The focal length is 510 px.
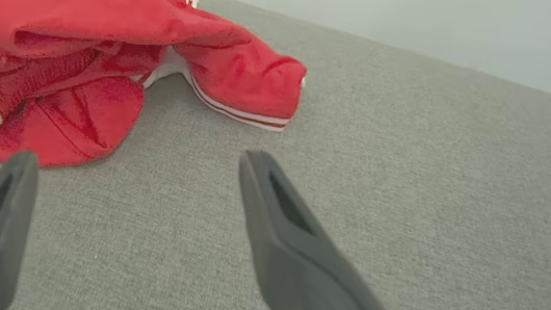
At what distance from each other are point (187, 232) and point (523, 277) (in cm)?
16.5

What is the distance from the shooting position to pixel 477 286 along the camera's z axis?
0.898ft

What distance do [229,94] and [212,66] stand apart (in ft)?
0.06

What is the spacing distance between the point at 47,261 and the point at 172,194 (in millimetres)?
70

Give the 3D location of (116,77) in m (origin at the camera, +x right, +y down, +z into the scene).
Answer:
(-0.086, -0.042, 0.267)

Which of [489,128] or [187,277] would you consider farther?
[489,128]

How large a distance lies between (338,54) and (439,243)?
184 millimetres

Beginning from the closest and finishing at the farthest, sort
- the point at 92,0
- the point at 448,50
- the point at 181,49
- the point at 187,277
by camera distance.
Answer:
the point at 92,0
the point at 187,277
the point at 181,49
the point at 448,50

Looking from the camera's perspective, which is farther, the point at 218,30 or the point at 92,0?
the point at 218,30

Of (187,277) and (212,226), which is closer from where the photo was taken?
(187,277)

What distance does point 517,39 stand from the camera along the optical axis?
0.65 meters

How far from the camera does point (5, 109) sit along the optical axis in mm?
222

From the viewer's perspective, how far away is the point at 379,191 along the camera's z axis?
0.30 m

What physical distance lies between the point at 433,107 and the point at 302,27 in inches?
4.98

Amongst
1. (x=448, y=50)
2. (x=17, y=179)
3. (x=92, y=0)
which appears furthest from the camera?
(x=448, y=50)

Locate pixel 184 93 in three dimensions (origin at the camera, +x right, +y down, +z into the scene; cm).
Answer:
(-5.5, -3.8, 31.1)

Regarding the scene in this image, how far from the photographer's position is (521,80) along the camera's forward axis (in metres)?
0.68

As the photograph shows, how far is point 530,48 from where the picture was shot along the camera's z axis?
25.80 inches

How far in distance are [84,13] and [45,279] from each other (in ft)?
0.37

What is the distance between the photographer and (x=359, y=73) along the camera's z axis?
1.325 ft

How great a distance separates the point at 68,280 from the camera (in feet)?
0.67

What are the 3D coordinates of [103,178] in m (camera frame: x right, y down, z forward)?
(-0.085, 0.013, 0.245)

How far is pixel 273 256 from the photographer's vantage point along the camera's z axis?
8.7cm
